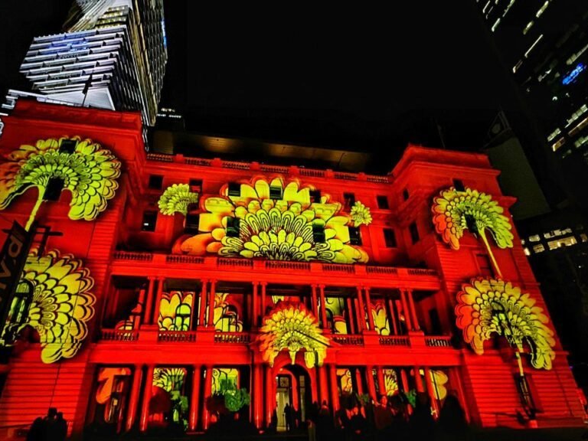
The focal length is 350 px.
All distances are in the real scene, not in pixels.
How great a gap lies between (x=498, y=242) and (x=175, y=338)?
22526 mm

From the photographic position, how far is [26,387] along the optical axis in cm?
1535

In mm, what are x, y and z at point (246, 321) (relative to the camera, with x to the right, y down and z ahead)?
(-3226, 6730, 23025)

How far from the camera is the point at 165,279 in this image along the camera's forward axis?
69.3 feet

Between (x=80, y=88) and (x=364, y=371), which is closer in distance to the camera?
(x=364, y=371)

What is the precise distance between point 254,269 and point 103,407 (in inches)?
444

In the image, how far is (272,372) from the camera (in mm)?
19303

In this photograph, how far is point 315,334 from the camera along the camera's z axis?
64.5 feet

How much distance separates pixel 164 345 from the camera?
61.3ft

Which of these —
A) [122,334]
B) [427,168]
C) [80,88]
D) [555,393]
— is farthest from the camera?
[80,88]

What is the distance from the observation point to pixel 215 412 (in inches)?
722

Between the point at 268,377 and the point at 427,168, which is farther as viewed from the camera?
the point at 427,168

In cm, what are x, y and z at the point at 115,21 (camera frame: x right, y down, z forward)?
(-3220, -3569, 6065)

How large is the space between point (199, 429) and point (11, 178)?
17399 millimetres

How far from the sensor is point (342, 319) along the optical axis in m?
25.4

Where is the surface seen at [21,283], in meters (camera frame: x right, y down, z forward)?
(-12.76, 2.95, 15.43)

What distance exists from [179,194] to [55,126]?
8.91m

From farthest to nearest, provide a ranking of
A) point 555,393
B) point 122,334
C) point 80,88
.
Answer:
point 80,88 → point 555,393 → point 122,334

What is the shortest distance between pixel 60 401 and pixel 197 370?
6402mm

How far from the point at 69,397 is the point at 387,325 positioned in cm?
2007

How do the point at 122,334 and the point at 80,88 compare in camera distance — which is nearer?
the point at 122,334

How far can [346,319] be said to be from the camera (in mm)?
25644

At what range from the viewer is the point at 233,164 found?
88.7ft
